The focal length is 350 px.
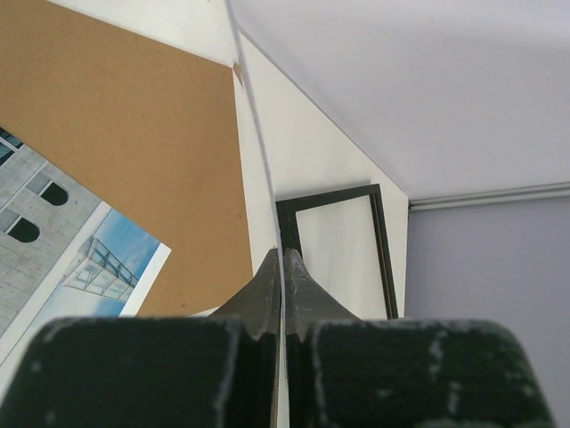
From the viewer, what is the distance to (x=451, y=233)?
36.56 inches

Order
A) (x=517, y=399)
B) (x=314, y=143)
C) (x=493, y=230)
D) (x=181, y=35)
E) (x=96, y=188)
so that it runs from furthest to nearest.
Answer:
(x=493, y=230) > (x=314, y=143) > (x=181, y=35) > (x=96, y=188) > (x=517, y=399)

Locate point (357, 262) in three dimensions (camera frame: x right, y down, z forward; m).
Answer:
(0.139, 0.091, 0.695)

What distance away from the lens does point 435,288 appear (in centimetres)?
90.9

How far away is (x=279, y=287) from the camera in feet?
0.336

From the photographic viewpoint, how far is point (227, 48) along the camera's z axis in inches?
18.18

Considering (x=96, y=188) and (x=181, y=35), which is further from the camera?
(x=181, y=35)

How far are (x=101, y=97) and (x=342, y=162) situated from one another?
45.4 centimetres

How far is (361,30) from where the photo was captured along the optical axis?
46.3 centimetres

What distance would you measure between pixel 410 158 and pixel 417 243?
306 millimetres

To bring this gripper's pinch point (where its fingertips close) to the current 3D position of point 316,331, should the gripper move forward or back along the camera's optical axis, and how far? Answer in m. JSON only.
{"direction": "back", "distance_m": 0.113}

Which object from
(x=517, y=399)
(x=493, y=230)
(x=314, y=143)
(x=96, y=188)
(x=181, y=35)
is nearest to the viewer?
(x=517, y=399)

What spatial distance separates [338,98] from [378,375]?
619mm

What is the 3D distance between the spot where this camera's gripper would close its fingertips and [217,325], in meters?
0.116

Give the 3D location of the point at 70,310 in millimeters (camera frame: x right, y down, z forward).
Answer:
(-184, 80, 292)

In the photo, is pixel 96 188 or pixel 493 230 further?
pixel 493 230

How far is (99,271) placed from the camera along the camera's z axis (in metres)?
0.313

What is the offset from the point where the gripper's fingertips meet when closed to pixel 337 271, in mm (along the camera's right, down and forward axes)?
(93, 82, 488)

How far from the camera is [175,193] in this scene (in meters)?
0.382

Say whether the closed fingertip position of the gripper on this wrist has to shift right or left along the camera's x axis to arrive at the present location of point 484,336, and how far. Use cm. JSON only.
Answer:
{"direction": "right", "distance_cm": 2.1}

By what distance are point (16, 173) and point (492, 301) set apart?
92.2cm

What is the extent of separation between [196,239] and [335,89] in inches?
13.98

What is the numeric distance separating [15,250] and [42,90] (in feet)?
0.440

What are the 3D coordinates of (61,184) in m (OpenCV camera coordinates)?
(-0.195, -0.028, 0.295)

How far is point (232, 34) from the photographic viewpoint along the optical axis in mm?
472

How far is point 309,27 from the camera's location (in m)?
0.471

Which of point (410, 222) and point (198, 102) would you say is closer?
point (198, 102)
